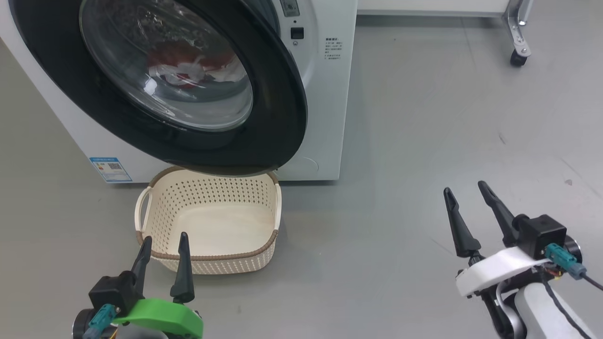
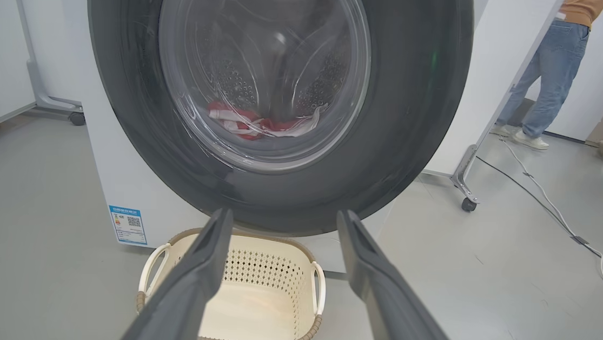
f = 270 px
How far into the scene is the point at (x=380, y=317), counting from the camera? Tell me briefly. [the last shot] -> About 0.063 meters.
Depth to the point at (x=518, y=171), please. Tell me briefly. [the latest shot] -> That's 1.739 meters.
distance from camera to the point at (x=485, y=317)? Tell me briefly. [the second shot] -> Depth: 0.662 meters.
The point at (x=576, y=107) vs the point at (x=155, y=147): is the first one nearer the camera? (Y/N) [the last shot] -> N.
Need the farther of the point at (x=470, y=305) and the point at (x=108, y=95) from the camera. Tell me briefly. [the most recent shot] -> That would be the point at (x=470, y=305).
